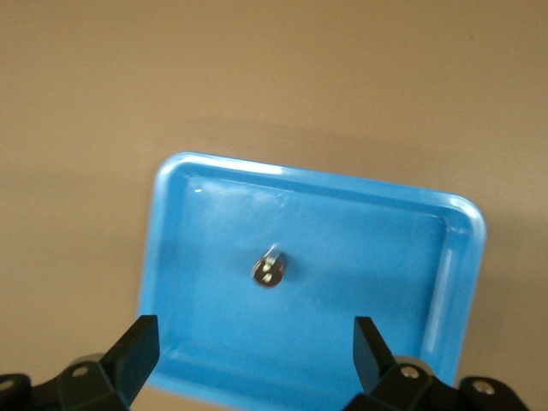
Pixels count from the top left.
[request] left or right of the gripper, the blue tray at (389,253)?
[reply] For alignment with the blue tray at (389,253), the direction of travel is right.
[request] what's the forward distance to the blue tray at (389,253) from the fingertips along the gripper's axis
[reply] Along the tool axis, the blue tray at (389,253) sits beyond the tool tip by 19.1 cm.
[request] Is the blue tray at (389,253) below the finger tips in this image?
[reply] No.
